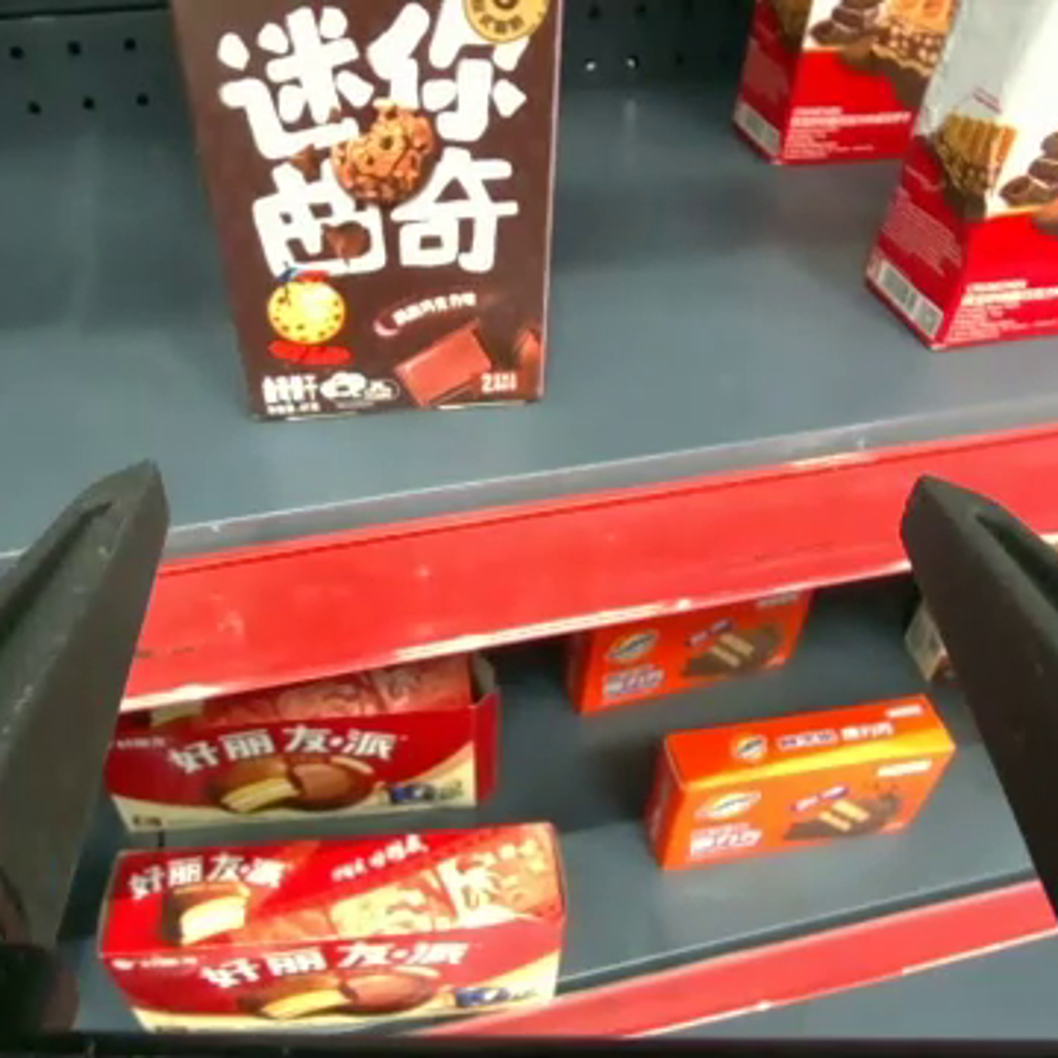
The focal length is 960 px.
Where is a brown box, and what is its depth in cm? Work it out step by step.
Location: (371, 101)
Edge pixels: (216, 210), (551, 210)
Apparent size = 551 - 216 = 335 px
Real size ≈ 8.8 cm
Depth = focal length · real size / apparent size = 960 · 8.8 / 335 = 25.2 cm
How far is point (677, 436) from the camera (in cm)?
28.8
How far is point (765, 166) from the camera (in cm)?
42.4
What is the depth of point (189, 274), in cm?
36.0
